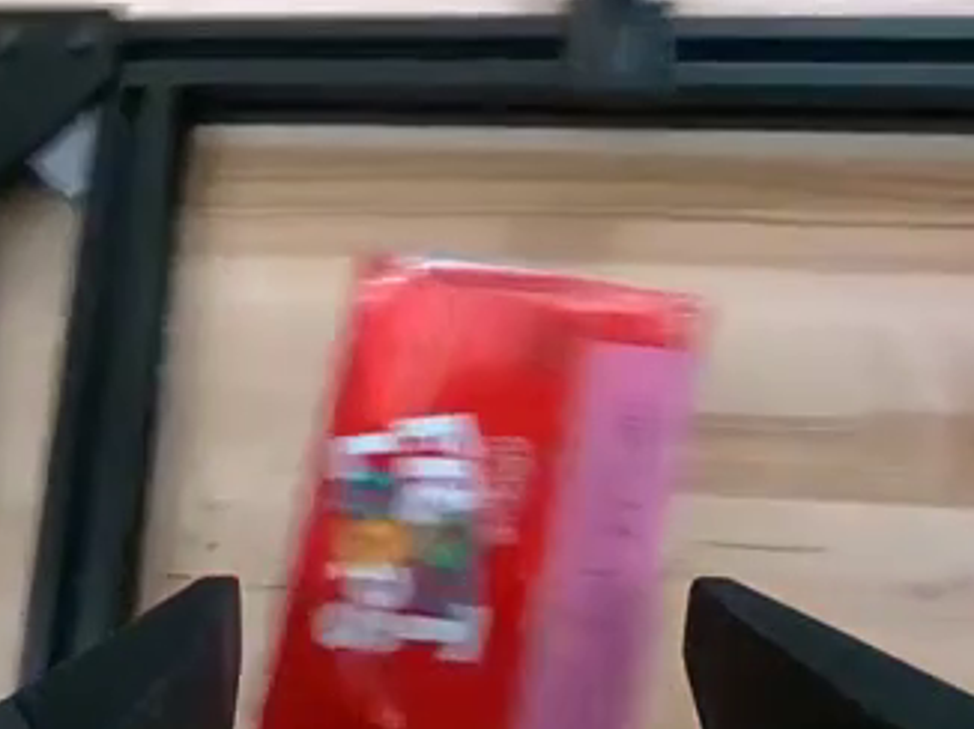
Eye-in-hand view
the box seen at (479, 569) depth from viewpoint (centimetres) = 13
